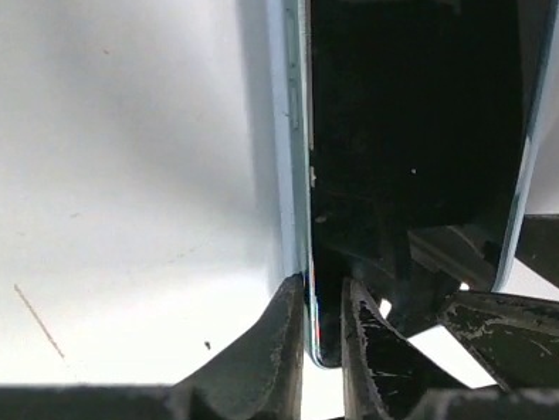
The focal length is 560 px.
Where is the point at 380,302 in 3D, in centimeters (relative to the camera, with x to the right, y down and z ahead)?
(2.9, 2.6, 15.4)

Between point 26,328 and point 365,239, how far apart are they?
90 millimetres

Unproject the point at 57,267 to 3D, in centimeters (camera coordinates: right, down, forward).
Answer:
(-5.4, 1.4, 14.0)

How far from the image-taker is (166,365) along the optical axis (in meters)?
0.17

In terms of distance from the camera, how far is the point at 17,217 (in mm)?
132

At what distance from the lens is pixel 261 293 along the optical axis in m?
0.16

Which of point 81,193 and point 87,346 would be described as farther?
point 87,346

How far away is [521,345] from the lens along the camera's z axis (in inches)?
5.25

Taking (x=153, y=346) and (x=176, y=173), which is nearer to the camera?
(x=176, y=173)

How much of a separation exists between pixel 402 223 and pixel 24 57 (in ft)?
0.31

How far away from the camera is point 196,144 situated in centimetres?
13.6

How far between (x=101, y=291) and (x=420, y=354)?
0.09 m

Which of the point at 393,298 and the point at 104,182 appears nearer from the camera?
the point at 104,182

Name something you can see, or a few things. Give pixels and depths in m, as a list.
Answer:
- phone (412, 97): 0.131 m

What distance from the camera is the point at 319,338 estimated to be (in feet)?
0.50

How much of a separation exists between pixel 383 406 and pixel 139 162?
88 millimetres

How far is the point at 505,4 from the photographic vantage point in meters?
0.13

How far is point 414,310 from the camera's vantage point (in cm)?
16.2
